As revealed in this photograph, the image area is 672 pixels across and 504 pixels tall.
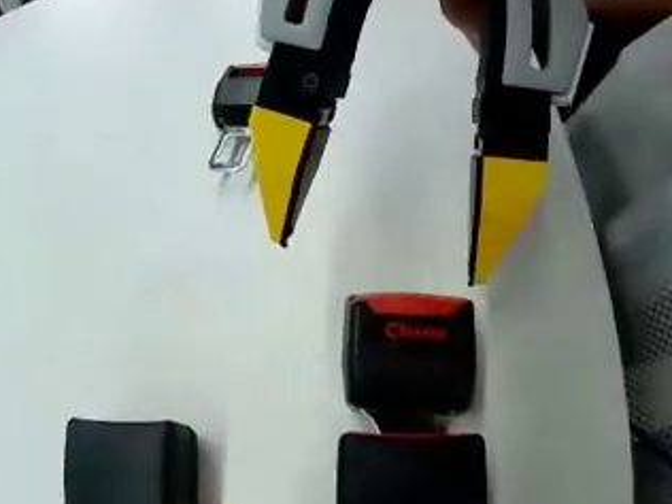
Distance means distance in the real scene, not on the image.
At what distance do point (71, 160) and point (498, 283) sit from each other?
10.86 inches

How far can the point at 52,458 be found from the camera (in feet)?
0.529

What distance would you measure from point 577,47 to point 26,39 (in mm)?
582

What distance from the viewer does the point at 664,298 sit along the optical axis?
173 mm

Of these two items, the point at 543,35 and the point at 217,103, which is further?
the point at 217,103

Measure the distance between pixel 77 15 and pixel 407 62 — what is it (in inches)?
16.06

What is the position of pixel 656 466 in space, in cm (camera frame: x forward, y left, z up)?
(15.2, -14.8, -9.5)

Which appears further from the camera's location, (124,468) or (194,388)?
(194,388)

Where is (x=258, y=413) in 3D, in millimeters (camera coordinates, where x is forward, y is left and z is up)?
(171, 32, -64)

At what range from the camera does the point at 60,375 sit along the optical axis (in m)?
0.183

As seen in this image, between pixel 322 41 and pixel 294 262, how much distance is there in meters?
0.107

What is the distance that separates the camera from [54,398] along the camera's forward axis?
0.177m

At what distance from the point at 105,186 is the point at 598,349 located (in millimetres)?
282

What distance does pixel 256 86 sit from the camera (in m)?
0.248

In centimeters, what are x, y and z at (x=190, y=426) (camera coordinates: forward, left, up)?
(16.9, 6.1, -7.1)

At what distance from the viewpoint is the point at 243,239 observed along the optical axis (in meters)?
0.218

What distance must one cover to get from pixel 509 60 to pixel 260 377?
15.0 cm

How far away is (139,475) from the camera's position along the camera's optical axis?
0.131 m

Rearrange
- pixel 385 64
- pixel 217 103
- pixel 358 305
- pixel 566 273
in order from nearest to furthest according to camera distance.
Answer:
pixel 358 305 → pixel 566 273 → pixel 217 103 → pixel 385 64

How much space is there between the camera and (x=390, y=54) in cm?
30.1

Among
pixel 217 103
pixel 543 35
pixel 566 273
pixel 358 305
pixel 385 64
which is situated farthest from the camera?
pixel 385 64

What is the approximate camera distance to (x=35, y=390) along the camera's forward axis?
0.180 metres
